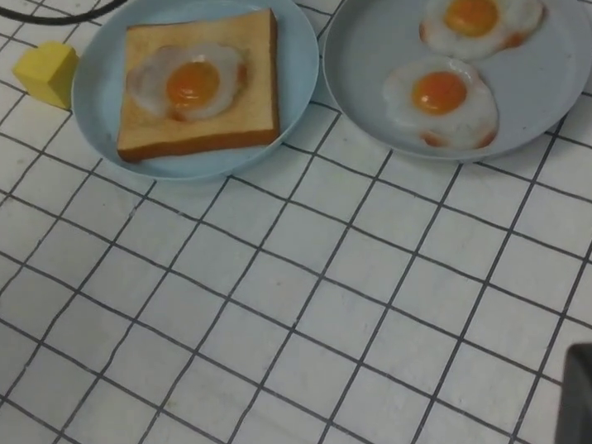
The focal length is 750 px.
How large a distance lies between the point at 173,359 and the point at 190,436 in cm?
5.0

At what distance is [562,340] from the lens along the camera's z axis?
1.435ft

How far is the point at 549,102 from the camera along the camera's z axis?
51.0 centimetres

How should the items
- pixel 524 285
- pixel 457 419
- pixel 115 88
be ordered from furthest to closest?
pixel 115 88 > pixel 524 285 > pixel 457 419

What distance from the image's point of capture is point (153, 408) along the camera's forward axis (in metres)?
0.461

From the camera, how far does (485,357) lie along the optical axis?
1.446ft

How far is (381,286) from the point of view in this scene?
0.473 m

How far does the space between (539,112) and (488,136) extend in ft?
0.130

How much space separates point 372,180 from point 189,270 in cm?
13.7

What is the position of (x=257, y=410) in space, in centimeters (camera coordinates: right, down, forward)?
(-2.3, 11.3, 45.0)

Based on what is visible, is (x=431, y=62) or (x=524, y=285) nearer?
(x=524, y=285)

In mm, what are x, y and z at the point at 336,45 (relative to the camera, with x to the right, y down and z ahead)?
(30, -131, 554)

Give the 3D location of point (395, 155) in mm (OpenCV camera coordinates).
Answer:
(69, -46, 516)

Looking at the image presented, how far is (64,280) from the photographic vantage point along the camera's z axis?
515 mm

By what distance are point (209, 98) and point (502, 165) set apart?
0.688 feet

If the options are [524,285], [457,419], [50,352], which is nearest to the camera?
[457,419]

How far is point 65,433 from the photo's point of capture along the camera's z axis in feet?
1.519

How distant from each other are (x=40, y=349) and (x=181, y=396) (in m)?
0.104

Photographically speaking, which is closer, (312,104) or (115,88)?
(312,104)

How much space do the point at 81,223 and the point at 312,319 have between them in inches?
7.25

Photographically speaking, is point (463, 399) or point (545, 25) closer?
point (463, 399)

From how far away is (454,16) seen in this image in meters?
0.553

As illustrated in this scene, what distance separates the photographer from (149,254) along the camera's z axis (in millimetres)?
513
